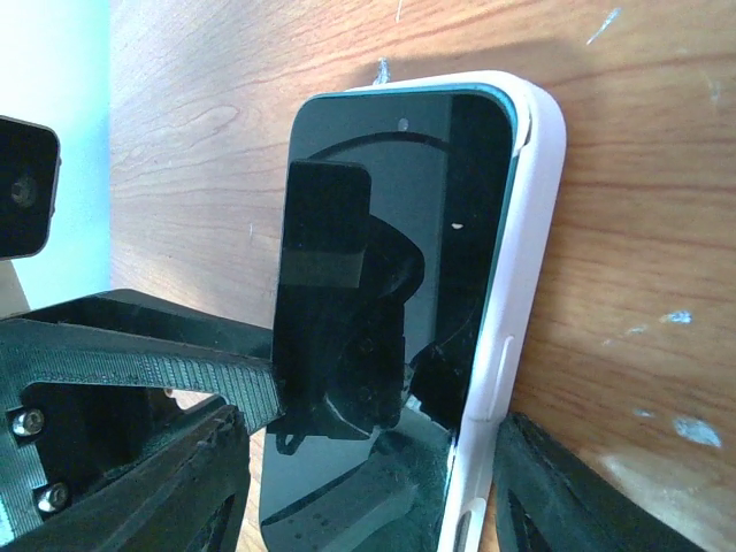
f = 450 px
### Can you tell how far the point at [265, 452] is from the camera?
0.140 meters

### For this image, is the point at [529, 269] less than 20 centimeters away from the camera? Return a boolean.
true

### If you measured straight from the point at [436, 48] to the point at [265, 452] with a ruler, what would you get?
0.125 meters

